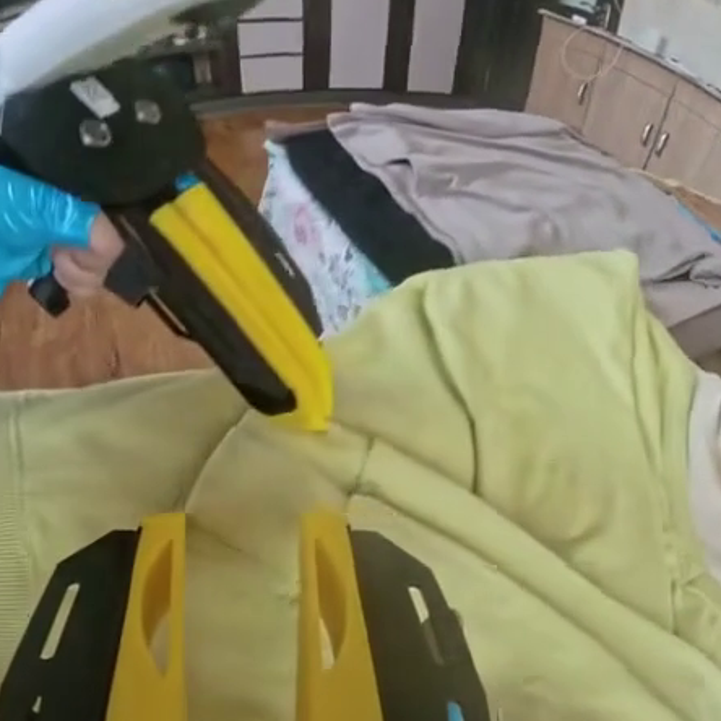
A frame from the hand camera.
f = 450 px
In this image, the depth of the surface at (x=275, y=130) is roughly 77.6 cm.
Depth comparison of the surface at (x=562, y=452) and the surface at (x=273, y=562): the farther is the surface at (x=562, y=452).
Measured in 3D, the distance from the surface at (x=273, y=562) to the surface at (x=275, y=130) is 77.0 cm.
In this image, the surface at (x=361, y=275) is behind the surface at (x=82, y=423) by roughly 38.0 cm.
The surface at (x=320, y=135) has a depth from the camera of 73.3 cm.
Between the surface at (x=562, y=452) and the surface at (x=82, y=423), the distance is 34.2 cm.
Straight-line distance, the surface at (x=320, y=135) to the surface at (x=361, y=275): 30.4 cm.
